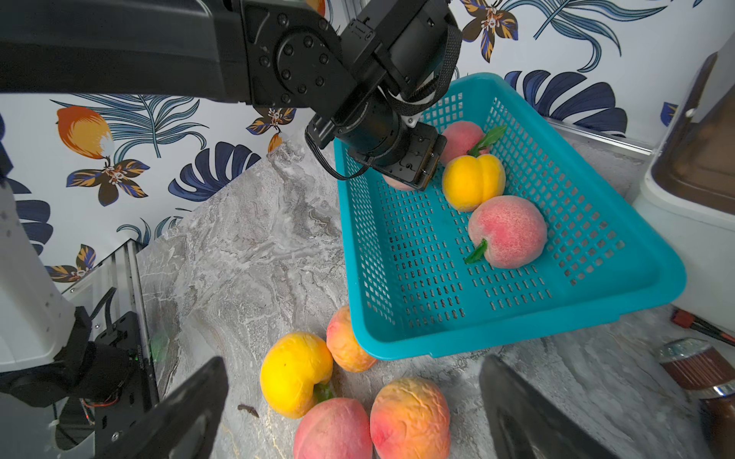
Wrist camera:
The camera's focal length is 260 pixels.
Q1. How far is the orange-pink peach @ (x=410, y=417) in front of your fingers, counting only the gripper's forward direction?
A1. about 6.4 cm

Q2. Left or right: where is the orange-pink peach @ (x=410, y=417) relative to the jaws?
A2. right

